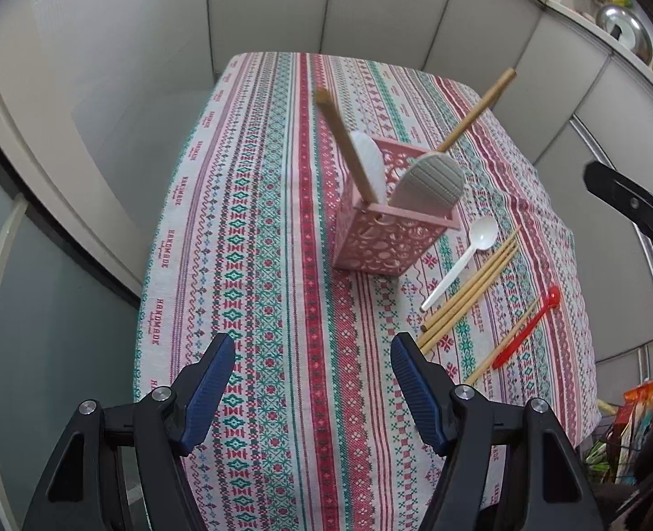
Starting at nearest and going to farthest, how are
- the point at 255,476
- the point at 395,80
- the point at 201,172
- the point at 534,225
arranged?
the point at 255,476, the point at 201,172, the point at 534,225, the point at 395,80

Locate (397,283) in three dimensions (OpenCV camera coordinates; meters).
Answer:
(0.069, 0.017, 0.264)

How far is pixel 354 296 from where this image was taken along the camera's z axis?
0.822 ft

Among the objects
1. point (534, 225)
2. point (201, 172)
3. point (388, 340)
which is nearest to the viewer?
point (388, 340)

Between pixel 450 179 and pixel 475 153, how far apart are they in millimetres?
319

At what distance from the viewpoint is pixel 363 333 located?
237 mm

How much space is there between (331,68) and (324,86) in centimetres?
9.4

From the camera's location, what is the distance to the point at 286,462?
0.177 metres

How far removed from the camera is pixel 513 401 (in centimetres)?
22.7

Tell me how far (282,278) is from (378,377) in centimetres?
12.2

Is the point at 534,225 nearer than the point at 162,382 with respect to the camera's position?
No

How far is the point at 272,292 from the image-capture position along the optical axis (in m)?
0.239

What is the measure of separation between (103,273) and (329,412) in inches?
10.51

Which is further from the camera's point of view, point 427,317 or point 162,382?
point 427,317

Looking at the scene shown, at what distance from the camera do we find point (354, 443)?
0.192 m

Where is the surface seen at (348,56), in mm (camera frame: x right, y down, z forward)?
(90, -769, 810)

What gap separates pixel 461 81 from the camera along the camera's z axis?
87.3cm

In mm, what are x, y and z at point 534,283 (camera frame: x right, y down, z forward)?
(279, 23, 296)

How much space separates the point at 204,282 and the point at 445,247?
0.252 metres

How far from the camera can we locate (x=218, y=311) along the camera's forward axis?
22.2cm

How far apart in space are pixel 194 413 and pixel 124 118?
1.804 ft

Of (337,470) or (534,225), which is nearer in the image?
(337,470)

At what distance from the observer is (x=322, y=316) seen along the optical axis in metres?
0.238
